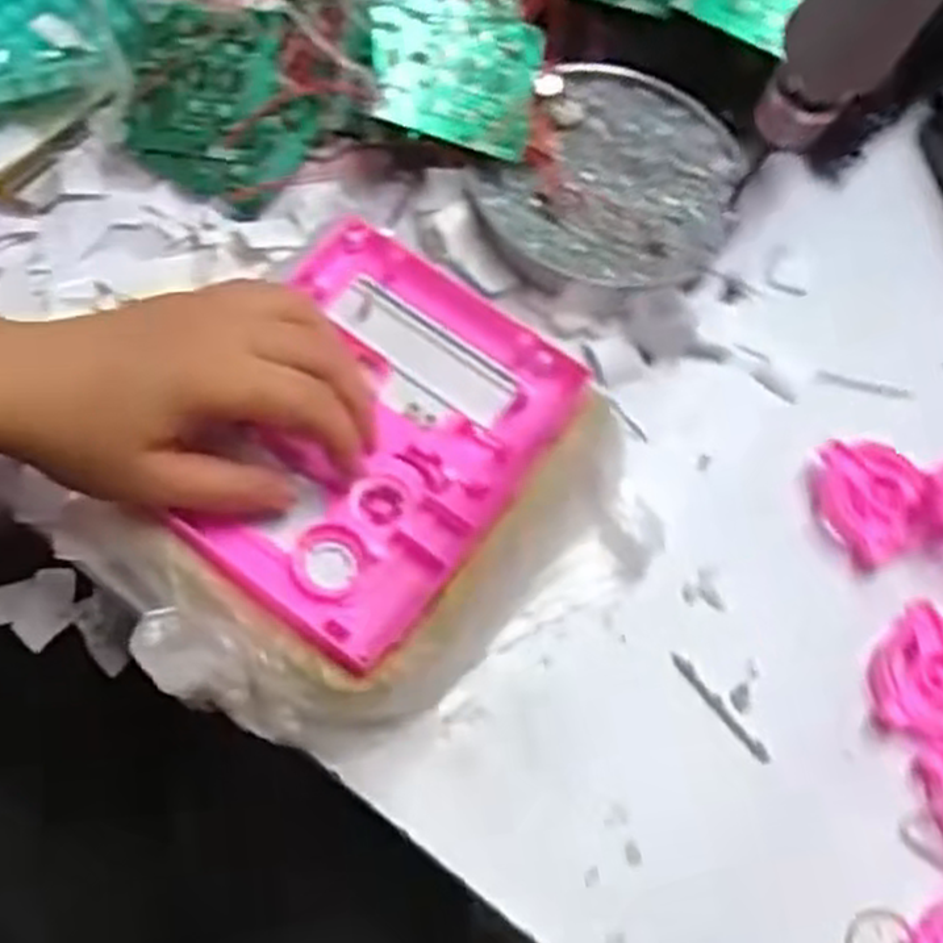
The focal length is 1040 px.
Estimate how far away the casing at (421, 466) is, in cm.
43.4
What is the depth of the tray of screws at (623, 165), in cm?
52.3
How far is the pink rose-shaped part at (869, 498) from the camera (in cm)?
46.3
